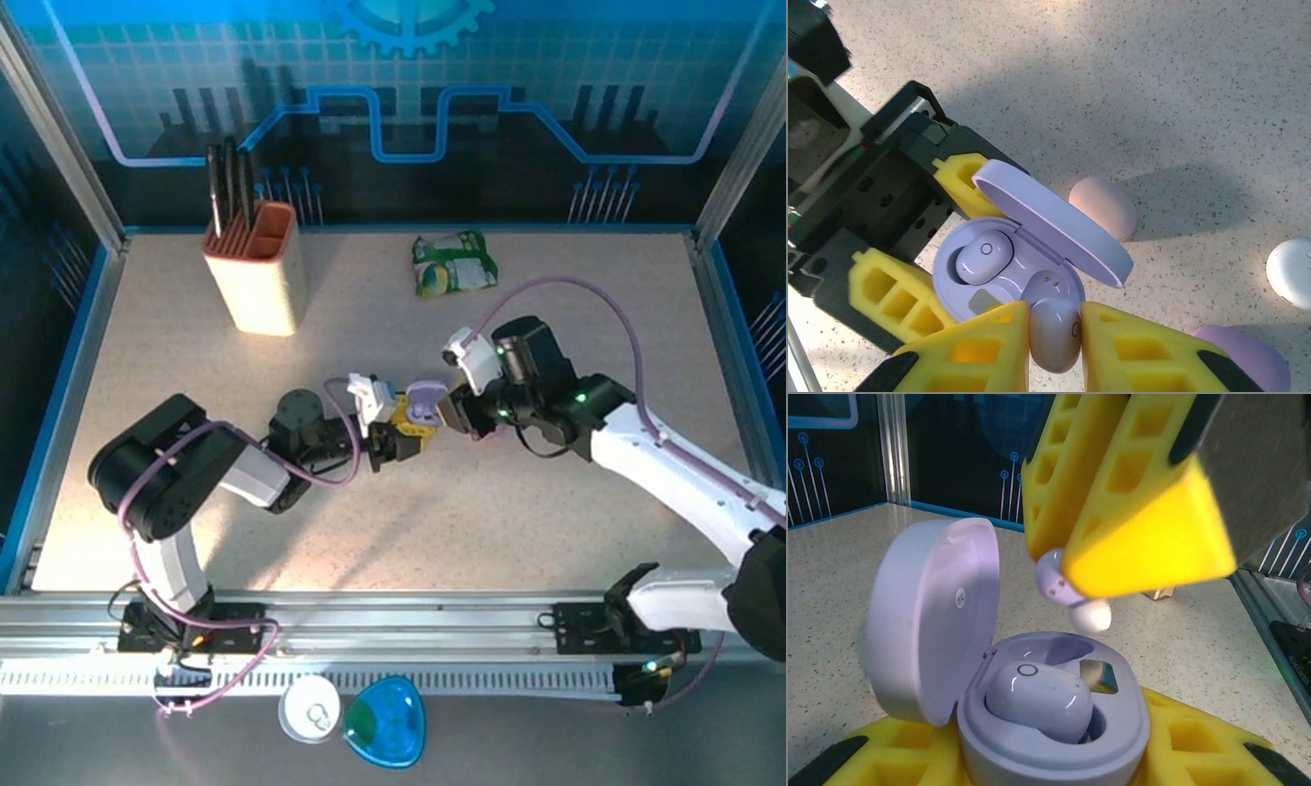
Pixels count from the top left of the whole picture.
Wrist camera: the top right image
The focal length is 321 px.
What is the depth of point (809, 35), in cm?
8.4
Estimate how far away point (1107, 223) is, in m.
0.246
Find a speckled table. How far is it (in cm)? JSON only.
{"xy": [1196, 81], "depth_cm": 30.2}
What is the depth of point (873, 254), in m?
0.115
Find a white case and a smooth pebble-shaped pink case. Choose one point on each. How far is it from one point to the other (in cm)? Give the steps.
White case: at (1291, 273), depth ≈ 21.4 cm
Smooth pebble-shaped pink case: at (1102, 204), depth ≈ 25.1 cm
Offset in the image plane ≈ 13.1 cm
Depth offset = 25.1 - 21.4 = 3.7 cm
Straight-line distance = √(offset in the image plane² + depth offset²) = √(13.1² + 3.7²) = 13.6 cm
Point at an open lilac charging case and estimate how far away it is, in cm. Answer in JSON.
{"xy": [1008, 269], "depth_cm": 11.5}
